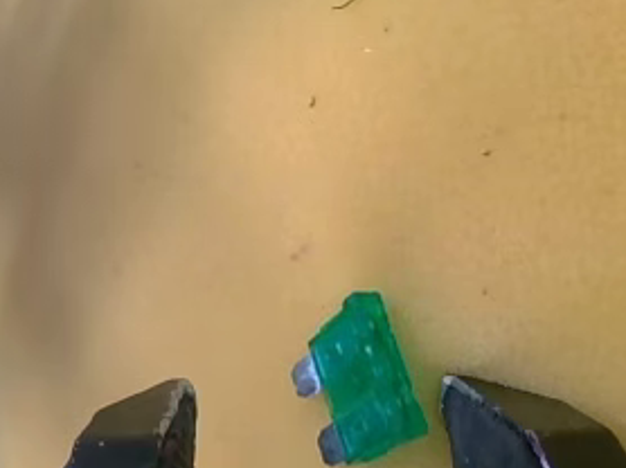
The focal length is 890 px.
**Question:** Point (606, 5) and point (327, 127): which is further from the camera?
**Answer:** Farther: point (327, 127)

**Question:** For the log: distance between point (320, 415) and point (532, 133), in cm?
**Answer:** Looks like 4.6 centimeters.

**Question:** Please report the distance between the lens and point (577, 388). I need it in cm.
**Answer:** 8.7 centimeters.

